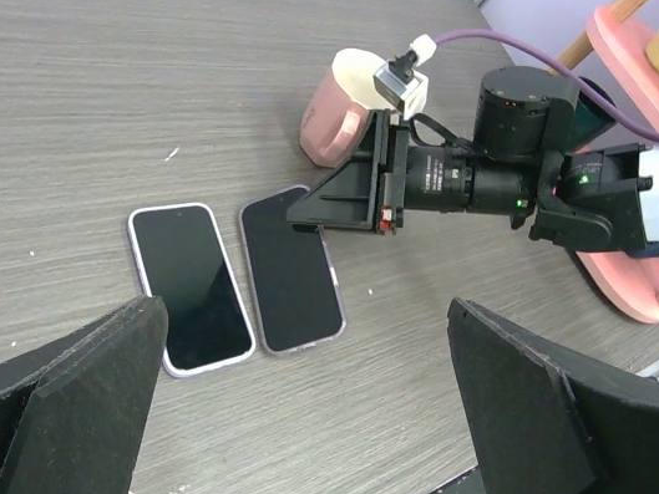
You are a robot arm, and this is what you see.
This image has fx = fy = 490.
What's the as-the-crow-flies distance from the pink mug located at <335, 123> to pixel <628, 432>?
44.0 cm
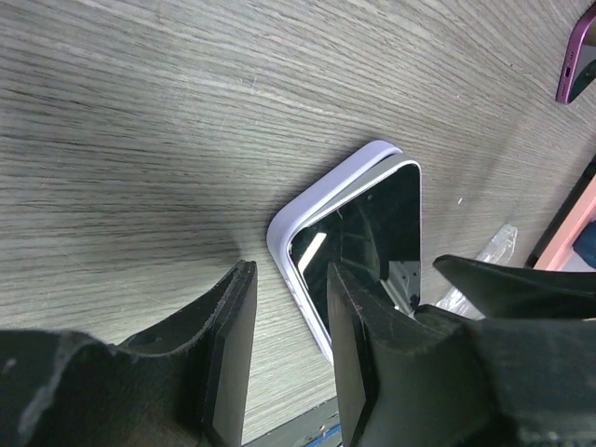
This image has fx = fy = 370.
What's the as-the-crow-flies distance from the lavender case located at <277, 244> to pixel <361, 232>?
4.2 cm
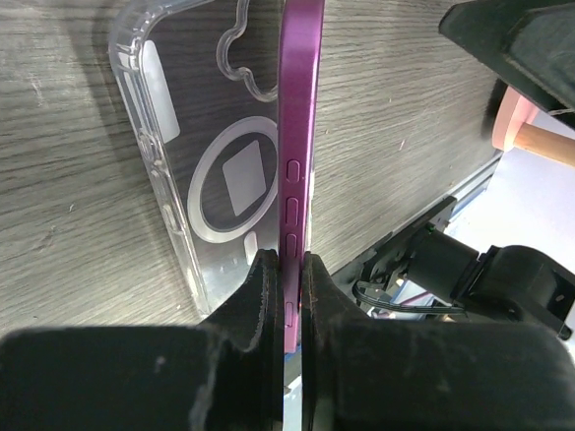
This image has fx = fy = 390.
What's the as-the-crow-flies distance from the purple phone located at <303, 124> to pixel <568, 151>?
47.7 cm
